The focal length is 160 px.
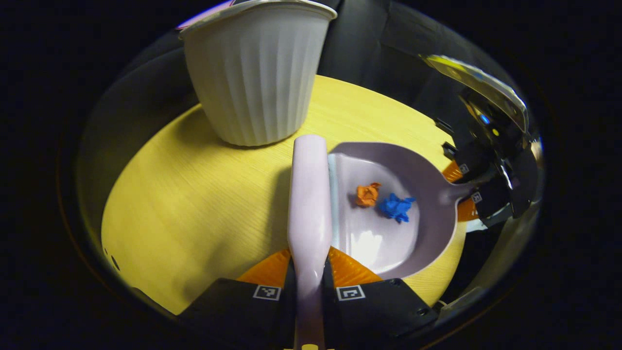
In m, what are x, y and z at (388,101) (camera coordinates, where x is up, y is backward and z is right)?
(0.305, -0.435, 0.276)

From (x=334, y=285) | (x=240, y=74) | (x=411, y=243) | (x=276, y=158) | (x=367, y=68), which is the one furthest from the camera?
(x=367, y=68)

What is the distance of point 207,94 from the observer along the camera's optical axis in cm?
14.2

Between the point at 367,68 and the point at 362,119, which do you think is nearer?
the point at 362,119

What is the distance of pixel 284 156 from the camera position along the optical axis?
0.266 meters

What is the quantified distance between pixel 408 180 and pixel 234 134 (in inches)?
12.01

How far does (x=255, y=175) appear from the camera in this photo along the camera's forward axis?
0.240 metres

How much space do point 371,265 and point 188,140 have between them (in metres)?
0.434

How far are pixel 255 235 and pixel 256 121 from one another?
0.186m

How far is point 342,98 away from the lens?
404 millimetres

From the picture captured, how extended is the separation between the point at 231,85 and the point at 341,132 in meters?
0.240

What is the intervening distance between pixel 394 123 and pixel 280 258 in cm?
43.9

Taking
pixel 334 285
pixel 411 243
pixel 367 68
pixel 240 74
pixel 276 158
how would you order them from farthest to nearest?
pixel 367 68, pixel 276 158, pixel 411 243, pixel 240 74, pixel 334 285

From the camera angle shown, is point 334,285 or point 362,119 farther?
point 362,119

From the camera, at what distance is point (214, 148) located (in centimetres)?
25.5

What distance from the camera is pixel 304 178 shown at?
0.437ft

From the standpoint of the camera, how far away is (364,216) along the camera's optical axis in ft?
0.675

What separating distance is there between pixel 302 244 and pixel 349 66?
2.557 ft

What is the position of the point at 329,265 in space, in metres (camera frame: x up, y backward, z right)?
(-0.077, -0.102, 0.014)

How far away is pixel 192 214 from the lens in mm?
187

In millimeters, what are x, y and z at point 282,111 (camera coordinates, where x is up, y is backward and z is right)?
(113, -211, -43)

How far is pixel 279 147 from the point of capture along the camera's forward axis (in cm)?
27.5

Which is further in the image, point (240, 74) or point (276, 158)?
point (276, 158)
